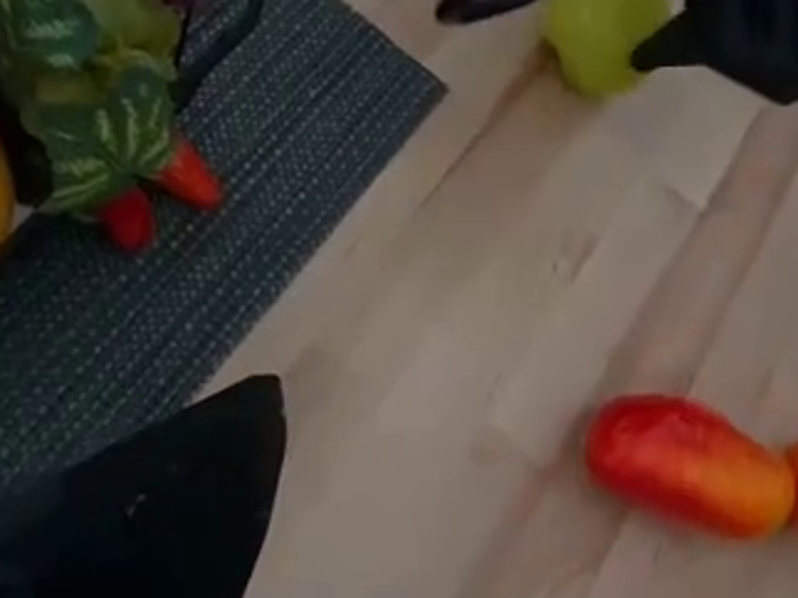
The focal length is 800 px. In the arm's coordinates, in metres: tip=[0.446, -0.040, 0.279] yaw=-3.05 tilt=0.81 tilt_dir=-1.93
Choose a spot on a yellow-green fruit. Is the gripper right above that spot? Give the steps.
Yellow-green fruit: at (609, 13)
Where the gripper would land: (252, 533)
Offset right in the picture ≈ 0.147 m
Offset up in the picture ≈ 0.269 m
Picture right, in the arm's axes = (cos(yaw), sin(yaw)) = (cos(-3.05), sin(-3.05)) = (-0.996, -0.091)
Picture up, in the arm's axes = (-sin(yaw), cos(yaw)) = (0.091, -0.996)
Move = offset right × picture right + offset up × picture up = 0.147 × (-0.996, -0.091) + 0.269 × (0.091, -0.996) = (-0.122, -0.281) m
Target = tip + move = (0.446, -0.040) + (-0.122, -0.281) = (0.324, -0.321) m
Distance to move = √((-0.122)² + (-0.281)²) = 0.306 m
Lined up (within 0.02 m)? 0.306 ≥ 0.02, so no
